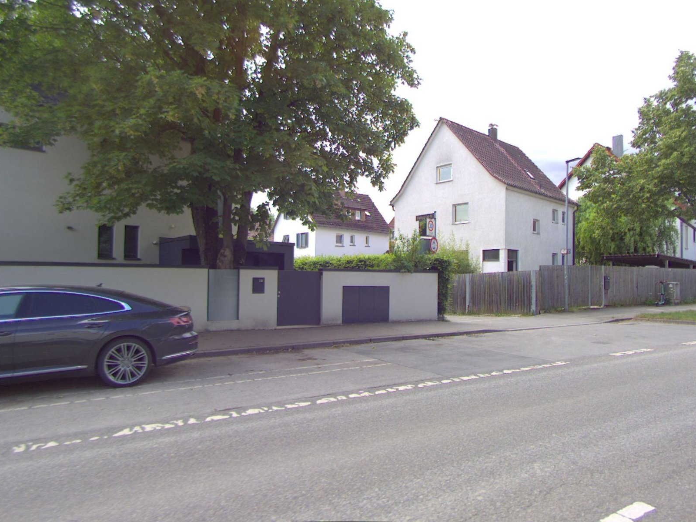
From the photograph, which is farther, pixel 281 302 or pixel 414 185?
pixel 414 185

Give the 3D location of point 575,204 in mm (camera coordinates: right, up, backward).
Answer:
(16672, 3992, -31330)

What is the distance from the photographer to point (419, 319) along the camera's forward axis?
1332 cm

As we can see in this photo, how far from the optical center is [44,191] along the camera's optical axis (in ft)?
43.1

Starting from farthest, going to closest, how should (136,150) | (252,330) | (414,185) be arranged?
(414,185), (252,330), (136,150)

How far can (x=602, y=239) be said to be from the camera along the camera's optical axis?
29.0 m

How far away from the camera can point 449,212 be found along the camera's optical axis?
26.2 meters

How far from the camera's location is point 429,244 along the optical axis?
15491 mm

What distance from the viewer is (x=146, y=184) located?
27.7ft

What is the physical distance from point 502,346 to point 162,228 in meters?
12.1

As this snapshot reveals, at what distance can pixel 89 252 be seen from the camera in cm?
1391

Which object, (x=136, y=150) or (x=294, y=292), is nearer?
(x=136, y=150)

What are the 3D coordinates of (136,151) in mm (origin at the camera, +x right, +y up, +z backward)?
(-3982, 1981, -8100)

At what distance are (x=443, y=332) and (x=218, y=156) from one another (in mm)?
7021

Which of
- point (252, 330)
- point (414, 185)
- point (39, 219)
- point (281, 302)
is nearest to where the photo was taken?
point (252, 330)

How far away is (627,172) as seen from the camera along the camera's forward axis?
60.2ft

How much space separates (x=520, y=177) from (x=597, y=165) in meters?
7.65

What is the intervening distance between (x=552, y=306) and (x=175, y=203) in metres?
15.5

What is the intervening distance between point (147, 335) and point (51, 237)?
9.57 metres

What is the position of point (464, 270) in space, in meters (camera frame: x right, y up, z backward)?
(5.57, -0.44, -20.48)

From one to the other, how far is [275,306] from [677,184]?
17.1 m

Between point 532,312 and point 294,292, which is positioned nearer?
point 294,292

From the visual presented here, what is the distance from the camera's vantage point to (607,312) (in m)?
16.1
